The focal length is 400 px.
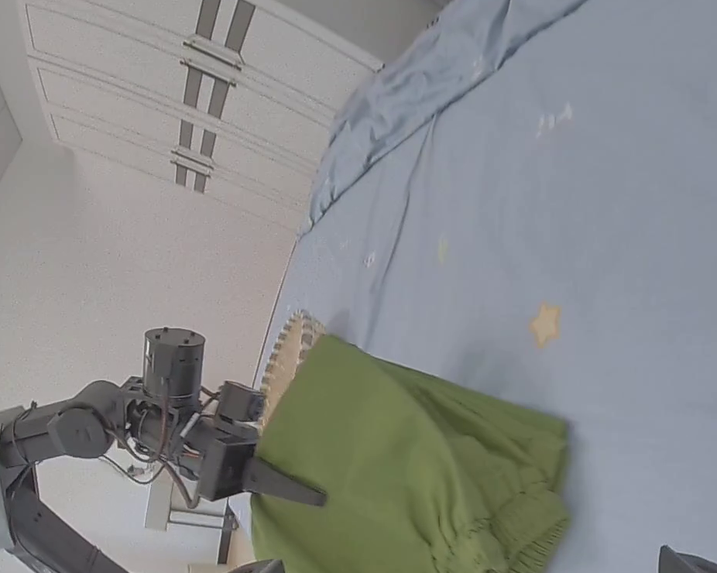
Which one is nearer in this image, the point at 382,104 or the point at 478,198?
the point at 478,198

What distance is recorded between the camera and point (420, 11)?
1.46m

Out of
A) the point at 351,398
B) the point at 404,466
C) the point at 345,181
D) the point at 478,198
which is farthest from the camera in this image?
the point at 345,181

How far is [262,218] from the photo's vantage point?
8.859 feet

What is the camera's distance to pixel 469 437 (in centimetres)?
25.4

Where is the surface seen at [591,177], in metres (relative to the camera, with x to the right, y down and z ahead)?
(0.196, -0.103, 0.312)

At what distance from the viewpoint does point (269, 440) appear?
0.34 meters

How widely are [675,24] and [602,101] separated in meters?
0.11

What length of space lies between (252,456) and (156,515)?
344.6 centimetres

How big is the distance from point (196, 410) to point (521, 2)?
0.67 meters

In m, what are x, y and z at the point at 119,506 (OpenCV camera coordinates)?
(-2.088, 1.672, 2.890)

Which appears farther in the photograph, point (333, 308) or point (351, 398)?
point (333, 308)

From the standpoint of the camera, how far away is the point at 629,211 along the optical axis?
10.28 inches

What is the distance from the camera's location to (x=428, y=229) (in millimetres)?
562

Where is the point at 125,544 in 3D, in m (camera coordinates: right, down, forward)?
(-2.109, 2.019, 2.841)

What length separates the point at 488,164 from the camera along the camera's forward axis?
48.2cm

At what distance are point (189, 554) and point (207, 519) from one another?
36.3cm

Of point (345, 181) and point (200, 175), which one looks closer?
point (345, 181)

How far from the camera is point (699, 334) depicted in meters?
0.18

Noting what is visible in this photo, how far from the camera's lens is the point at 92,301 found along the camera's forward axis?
273.5 centimetres

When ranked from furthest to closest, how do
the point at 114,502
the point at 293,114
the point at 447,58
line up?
1. the point at 114,502
2. the point at 293,114
3. the point at 447,58

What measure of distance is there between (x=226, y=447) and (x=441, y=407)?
0.18m

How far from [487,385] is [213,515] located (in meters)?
3.74
